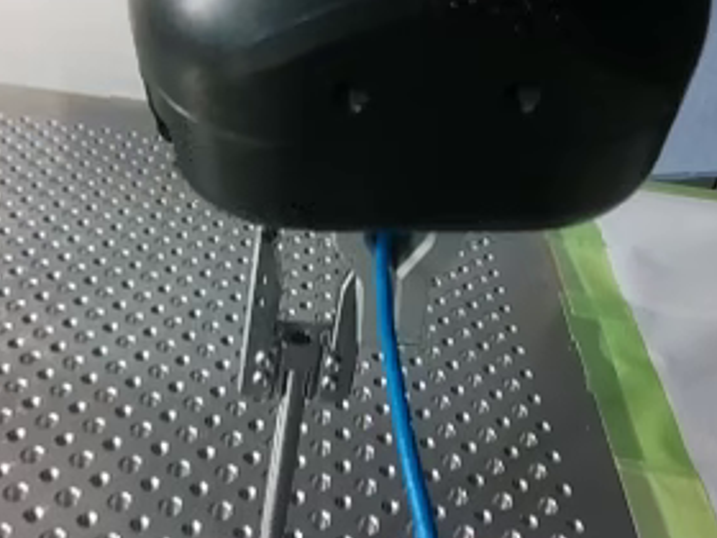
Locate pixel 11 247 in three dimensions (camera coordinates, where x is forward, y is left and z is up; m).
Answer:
(0.441, 0.199, 0.012)

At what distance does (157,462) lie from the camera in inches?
12.80

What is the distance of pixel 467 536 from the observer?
322mm

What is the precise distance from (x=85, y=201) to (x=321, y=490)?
0.897ft

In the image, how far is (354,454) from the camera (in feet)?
1.139

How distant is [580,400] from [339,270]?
160mm

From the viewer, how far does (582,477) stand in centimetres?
35.8

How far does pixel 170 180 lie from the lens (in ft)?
1.772

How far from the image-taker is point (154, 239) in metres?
0.473

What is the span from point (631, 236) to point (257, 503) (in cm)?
38.0

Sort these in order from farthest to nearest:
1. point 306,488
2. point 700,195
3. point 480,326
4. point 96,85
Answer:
1. point 96,85
2. point 700,195
3. point 480,326
4. point 306,488

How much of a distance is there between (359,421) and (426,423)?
0.032 meters

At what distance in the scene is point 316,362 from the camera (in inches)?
8.35

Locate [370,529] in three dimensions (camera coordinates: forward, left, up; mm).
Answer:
(318, -5, -107)

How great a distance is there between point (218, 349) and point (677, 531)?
0.747 feet

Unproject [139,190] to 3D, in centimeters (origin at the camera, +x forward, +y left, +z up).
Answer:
(52.2, 14.8, 5.3)

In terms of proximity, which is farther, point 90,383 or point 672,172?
point 672,172

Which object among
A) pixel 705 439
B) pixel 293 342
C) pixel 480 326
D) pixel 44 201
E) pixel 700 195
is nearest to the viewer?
pixel 293 342

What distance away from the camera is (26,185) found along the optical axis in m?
0.505

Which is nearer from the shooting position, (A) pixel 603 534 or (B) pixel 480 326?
(A) pixel 603 534

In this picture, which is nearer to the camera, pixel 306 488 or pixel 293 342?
pixel 293 342

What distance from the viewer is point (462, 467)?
35.1 centimetres

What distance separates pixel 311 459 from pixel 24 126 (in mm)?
379
